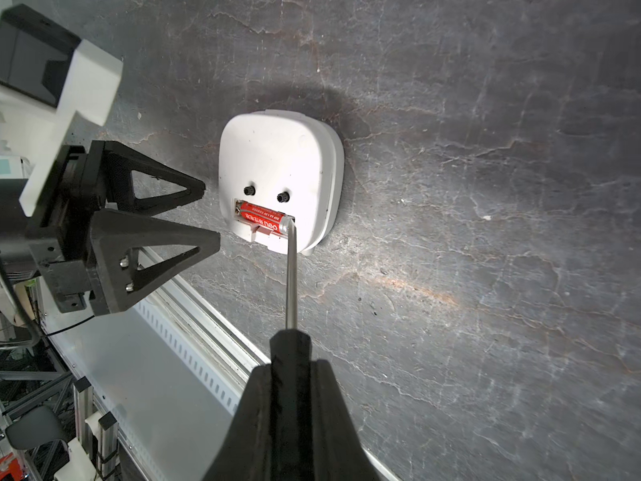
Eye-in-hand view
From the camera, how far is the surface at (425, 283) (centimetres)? Approx. 19.7 centimetres.
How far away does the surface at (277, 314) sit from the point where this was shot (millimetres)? Approx. 267 millimetres.
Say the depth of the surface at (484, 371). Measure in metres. Approx. 0.197 metres.
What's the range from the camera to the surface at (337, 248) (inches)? Approx. 8.6 inches.
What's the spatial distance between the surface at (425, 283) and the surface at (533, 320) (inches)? Approx. 2.3 inches.
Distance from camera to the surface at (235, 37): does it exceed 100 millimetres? Yes.
